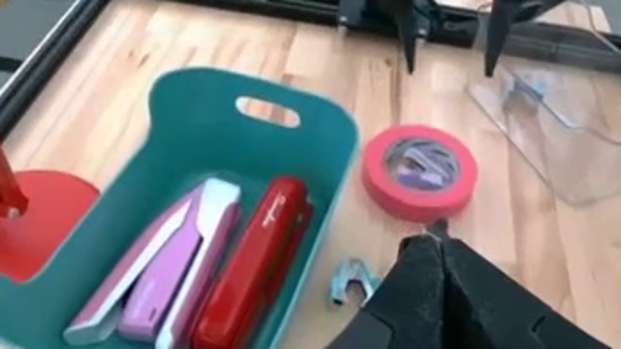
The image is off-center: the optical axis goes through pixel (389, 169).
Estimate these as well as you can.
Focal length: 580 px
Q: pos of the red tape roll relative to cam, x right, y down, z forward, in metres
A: (0.033, 0.024, 0.576)
